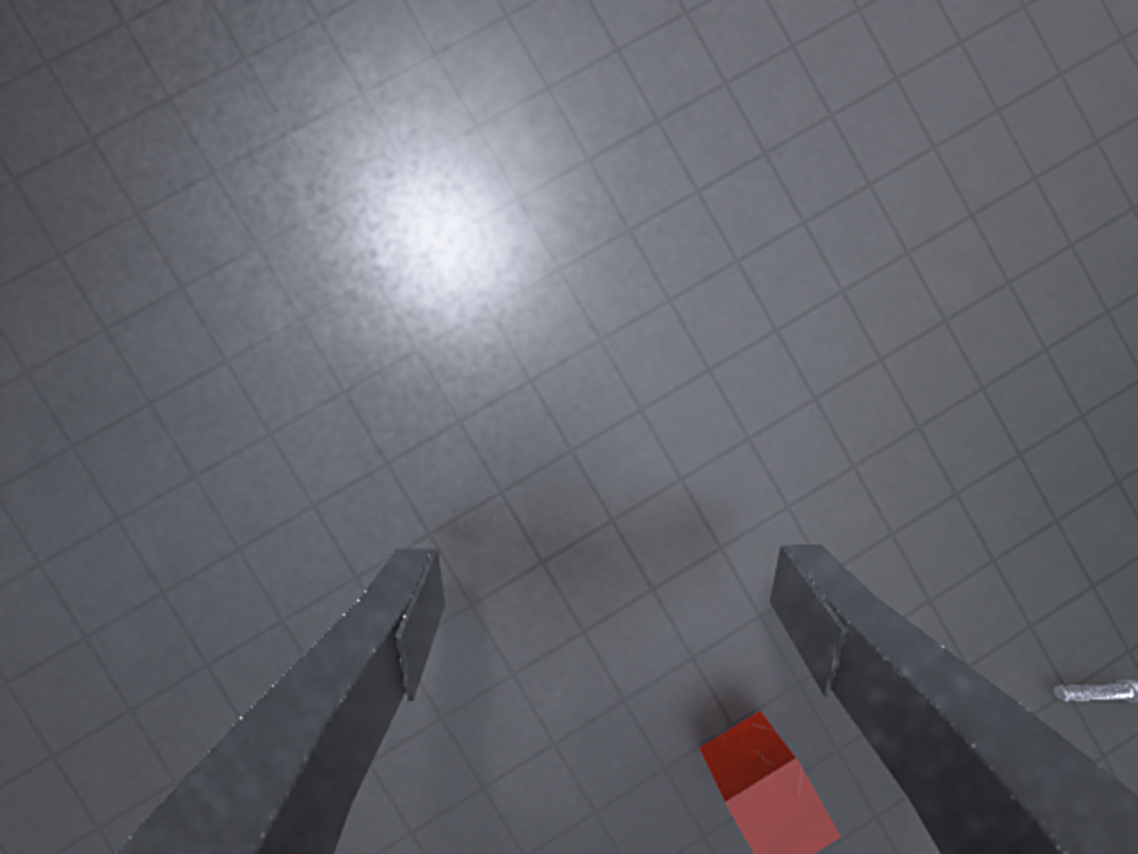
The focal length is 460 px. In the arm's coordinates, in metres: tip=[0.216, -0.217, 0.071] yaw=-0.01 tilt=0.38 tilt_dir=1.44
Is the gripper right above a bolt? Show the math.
Bolt: pixel (1099, 691)
Where the gripper would land: (596, 546)
Gap right in the picture ≈ 0.156 m
Gap up in the picture ≈ -0.047 m
Picture right, in the arm's axes = (cos(yaw), sin(yaw)) = (cos(-0.01), sin(-0.01)) = (1.000, -0.010)
Picture up, in the arm's axes = (-sin(yaw), cos(yaw)) = (0.010, 1.000)
Move = gap right × picture right + gap up × picture up = 0.156 × (1.000, -0.010) + (-0.047) × (0.010, 1.000) = (0.156, -0.049) m
New position = tip + move = (0.216, -0.217) + (0.156, -0.049) = (0.372, -0.266) m
Distance to move = √(0.156² + (-0.049)²) = 0.164 m
Lined up (within 0.02 m)? 0.164 ≥ 0.02, so no
